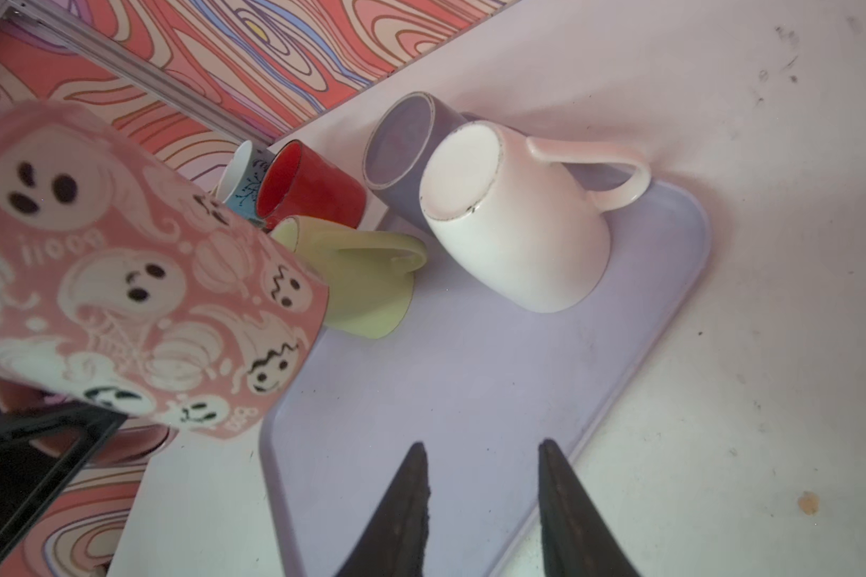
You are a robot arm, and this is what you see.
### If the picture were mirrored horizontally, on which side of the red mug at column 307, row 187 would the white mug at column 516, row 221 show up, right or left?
left

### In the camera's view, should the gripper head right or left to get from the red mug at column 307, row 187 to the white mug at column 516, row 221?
right

